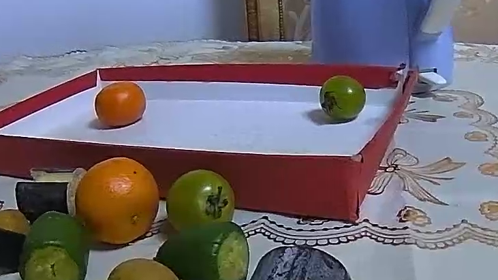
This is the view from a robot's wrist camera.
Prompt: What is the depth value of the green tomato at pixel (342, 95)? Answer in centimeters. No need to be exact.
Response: ~37 cm

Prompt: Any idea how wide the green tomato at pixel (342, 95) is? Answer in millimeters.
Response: ~35 mm

